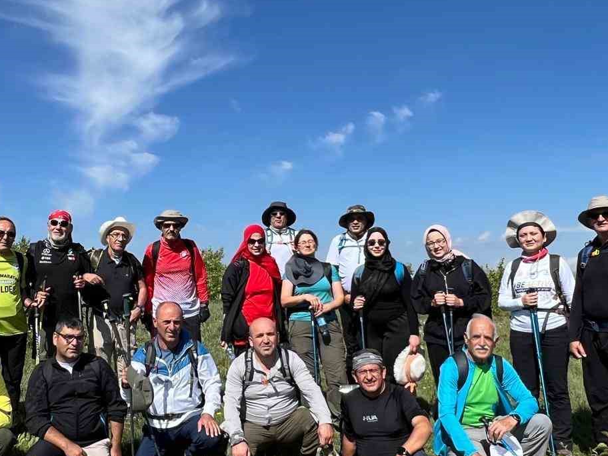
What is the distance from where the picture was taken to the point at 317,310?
8.36 meters

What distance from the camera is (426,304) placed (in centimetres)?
809

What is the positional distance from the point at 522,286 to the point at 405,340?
5.20ft

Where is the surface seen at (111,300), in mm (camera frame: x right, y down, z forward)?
(-2753, 1040, 8249)

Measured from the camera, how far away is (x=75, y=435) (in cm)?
617

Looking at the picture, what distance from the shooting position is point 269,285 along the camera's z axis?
27.3ft

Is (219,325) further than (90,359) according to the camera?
Yes

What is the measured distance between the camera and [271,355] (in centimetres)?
687

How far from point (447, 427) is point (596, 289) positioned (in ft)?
7.53

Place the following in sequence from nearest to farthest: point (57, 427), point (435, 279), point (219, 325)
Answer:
point (57, 427), point (435, 279), point (219, 325)

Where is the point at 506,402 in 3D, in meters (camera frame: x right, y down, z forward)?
(2.11, 1.86, 6.66)

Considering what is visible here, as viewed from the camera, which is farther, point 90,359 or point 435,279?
point 435,279

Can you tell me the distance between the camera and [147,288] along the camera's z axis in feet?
26.9

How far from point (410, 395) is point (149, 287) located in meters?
3.84

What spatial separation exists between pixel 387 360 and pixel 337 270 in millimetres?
1539

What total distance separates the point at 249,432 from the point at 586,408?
6.16 meters

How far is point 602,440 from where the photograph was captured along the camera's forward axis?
24.1ft

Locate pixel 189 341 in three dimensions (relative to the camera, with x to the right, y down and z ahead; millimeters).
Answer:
(-1377, 1360, 6995)

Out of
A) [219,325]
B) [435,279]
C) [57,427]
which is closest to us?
[57,427]

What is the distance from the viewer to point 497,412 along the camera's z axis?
671cm

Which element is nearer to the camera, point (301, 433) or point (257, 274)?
point (301, 433)

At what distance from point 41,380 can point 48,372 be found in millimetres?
110

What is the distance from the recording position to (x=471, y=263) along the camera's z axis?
8092 millimetres
